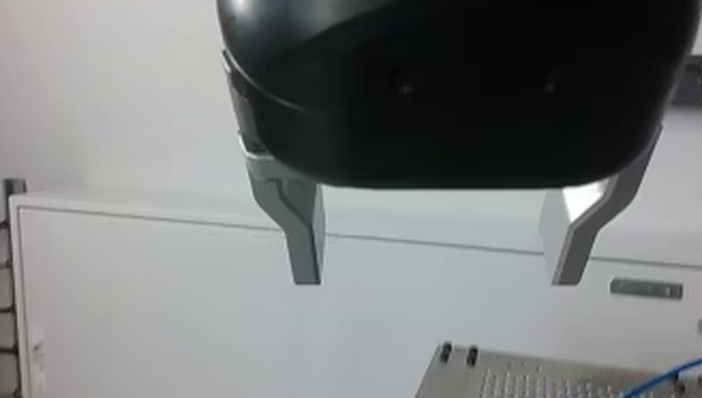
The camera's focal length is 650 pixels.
Checking the spot at (677, 251) against the spot at (617, 227), the farther from the camera turns out to be the spot at (617, 227).
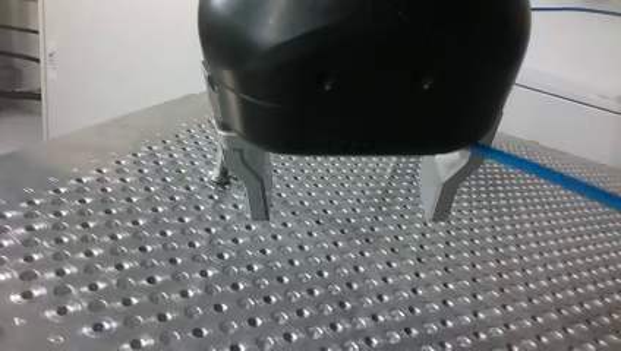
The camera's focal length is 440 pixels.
Checking the spot at (188, 51) against the spot at (186, 239), the farther from the camera turns out to be the spot at (188, 51).
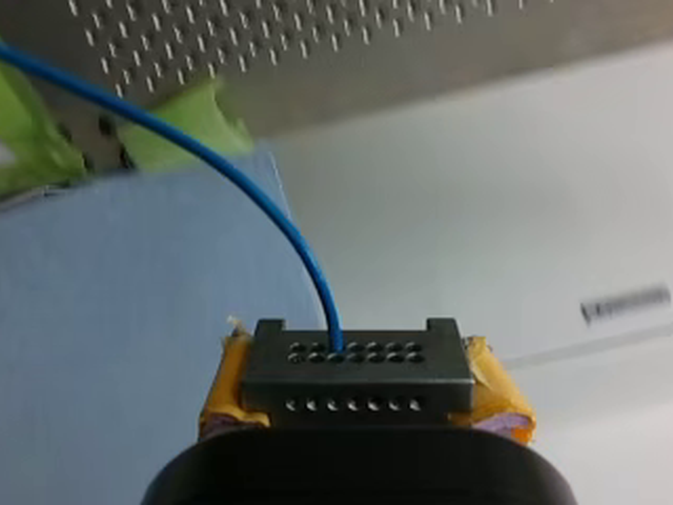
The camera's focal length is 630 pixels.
Checking the spot at (112, 327) against the spot at (154, 104), the farther from the camera turns out to be the spot at (112, 327).
